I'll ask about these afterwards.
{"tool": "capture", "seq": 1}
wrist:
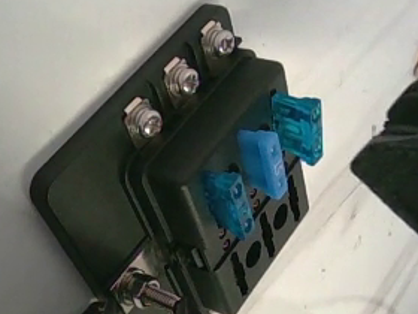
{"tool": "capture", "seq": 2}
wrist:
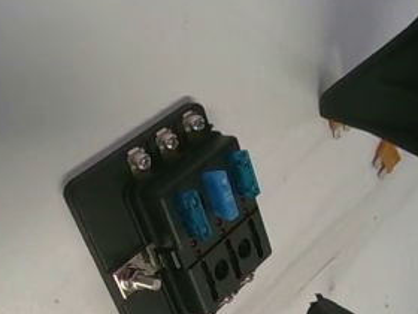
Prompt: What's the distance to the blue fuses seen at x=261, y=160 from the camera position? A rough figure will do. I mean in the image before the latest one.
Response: 14 cm.

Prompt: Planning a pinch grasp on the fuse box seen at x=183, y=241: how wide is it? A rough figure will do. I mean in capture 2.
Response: 7 cm.

